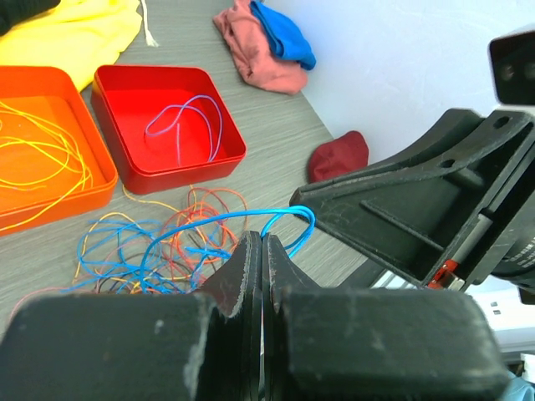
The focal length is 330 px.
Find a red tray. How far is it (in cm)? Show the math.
Pixel: (130, 93)
Edges: (146, 66), (191, 183)
Span in pixels = sqrt((191 - 146)^2 + (183 - 66)^2) = 125 px
Real span ≈ 19.4 cm
Depth = focal length * real span / span in pixels = 330 * 19.4 / 125 = 51.2 cm
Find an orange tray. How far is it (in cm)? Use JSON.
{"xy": [43, 92], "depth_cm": 44.2}
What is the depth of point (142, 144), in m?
0.495
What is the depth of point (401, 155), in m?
0.198
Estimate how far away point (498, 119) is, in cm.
16.3
